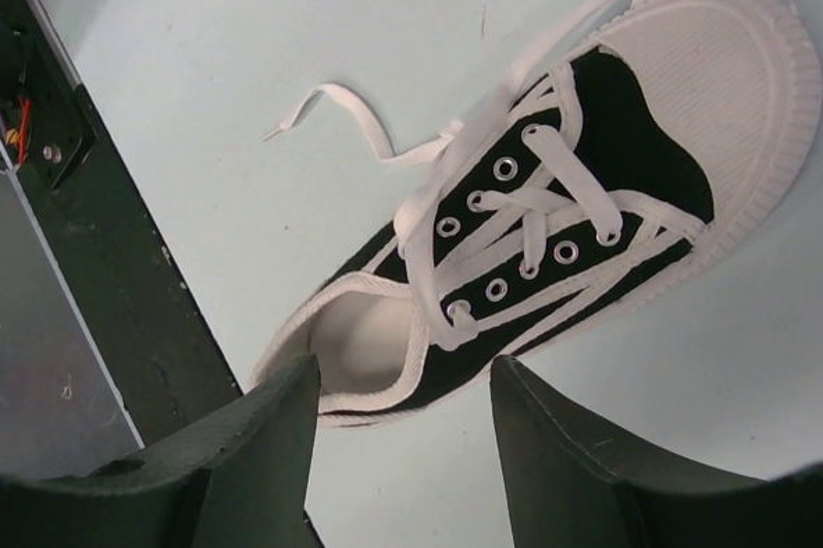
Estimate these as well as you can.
end effector to the shoe @ (569, 216) axial: 6.4 cm
the black base rail @ (117, 278) separation from fingertips: 34.0 cm
the shoe @ (569, 216) L/R: right
